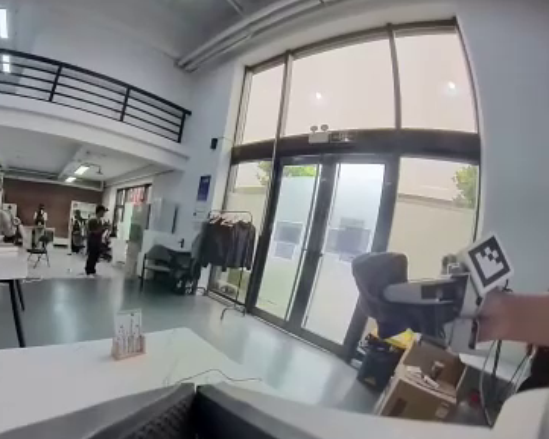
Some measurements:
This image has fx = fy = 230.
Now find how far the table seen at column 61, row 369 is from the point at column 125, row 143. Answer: ~4.04 m
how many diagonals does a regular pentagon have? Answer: a regular pentagon has five diagonals.
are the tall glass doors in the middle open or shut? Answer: the glass doors are shut.
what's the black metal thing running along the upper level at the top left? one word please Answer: railing
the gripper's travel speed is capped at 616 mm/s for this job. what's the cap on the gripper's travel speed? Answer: the travel speed is capped at 616 mm/s.
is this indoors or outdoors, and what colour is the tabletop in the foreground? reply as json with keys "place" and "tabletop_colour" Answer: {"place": "indoors", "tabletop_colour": "white"}
